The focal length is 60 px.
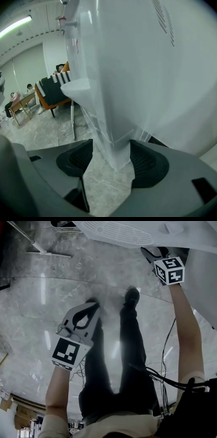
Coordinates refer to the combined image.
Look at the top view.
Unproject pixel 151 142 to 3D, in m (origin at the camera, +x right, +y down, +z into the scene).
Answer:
(0.304, 0.238, 0.369)

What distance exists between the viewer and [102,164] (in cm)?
33.4

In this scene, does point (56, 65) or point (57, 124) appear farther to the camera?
point (56, 65)

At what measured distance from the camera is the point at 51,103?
70.5 centimetres

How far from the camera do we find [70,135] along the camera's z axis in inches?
21.64

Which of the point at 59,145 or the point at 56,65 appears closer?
the point at 59,145

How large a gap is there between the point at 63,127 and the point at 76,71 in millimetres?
687

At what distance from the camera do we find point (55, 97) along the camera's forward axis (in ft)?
2.297

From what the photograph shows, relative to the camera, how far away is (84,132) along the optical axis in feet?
1.893

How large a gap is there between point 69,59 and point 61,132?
0.693 m

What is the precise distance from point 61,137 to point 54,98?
0.518 m

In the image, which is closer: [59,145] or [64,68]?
[59,145]

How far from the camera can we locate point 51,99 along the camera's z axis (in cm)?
67.9

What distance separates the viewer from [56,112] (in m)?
0.943

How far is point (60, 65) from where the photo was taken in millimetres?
1485

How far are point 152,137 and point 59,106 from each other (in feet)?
5.114

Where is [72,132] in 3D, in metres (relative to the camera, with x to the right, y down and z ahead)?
(-0.367, 0.245, 0.575)
